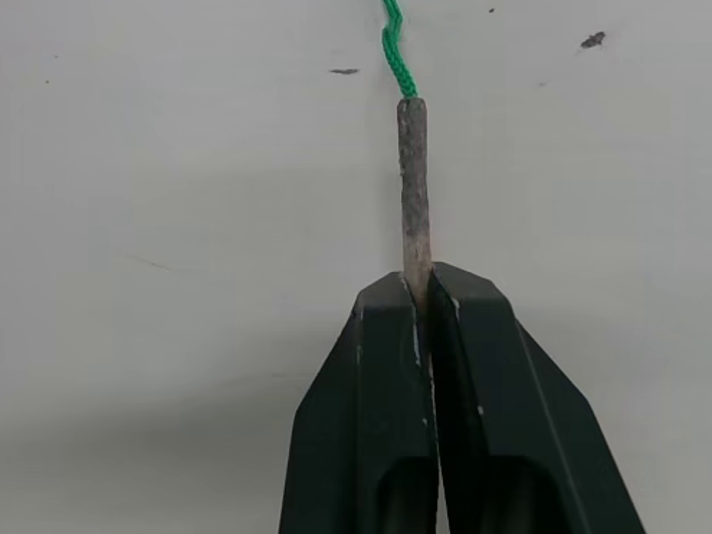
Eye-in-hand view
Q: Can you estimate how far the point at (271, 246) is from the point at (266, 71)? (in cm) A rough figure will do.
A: My estimate is 4 cm.
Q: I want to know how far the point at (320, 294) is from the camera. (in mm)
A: About 110 mm from the camera.
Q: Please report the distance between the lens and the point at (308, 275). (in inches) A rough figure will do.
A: Roughly 4 in.
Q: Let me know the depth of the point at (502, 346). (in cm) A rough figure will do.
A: Depth: 7 cm.
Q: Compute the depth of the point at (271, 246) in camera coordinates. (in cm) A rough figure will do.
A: Maybe 11 cm.
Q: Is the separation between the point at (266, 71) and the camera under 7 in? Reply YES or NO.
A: YES
